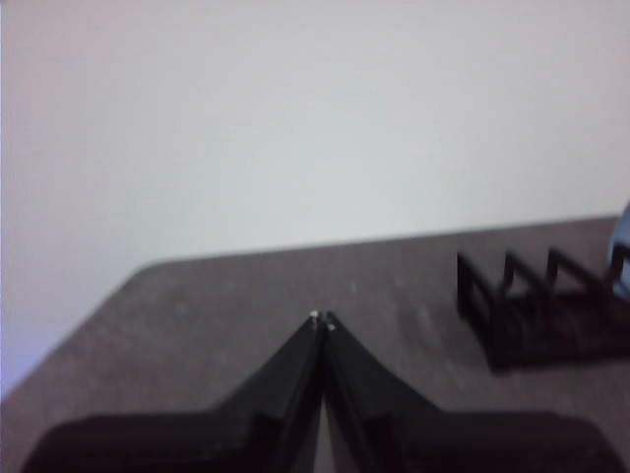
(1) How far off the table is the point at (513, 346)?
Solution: approximately 2.3 centimeters
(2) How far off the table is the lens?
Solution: approximately 26.9 centimeters
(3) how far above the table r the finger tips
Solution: approximately 20.1 centimeters
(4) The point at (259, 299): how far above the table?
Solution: approximately 0.0 centimeters
